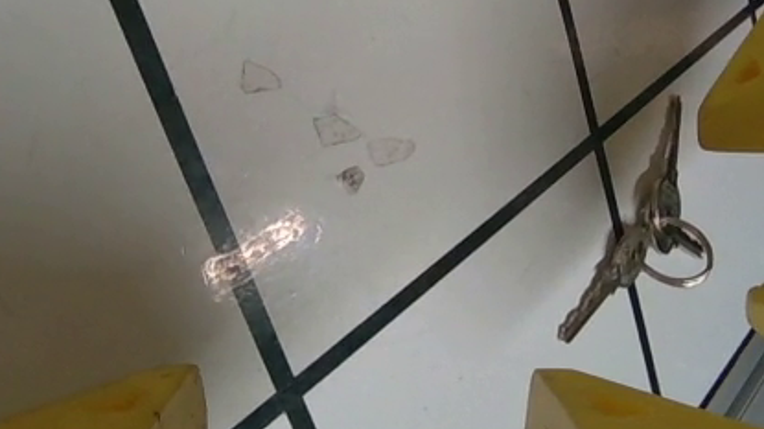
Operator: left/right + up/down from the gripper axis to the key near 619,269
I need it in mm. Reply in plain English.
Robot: In the gripper's frame, pointing the fingers straight at the key near 619,269 calls for a shift of 65mm to the right and 40mm down.
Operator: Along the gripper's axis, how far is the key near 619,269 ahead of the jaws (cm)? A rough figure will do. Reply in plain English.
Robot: The forward offset of the key near 619,269 from the gripper's fingertips along the approach axis is 8cm.
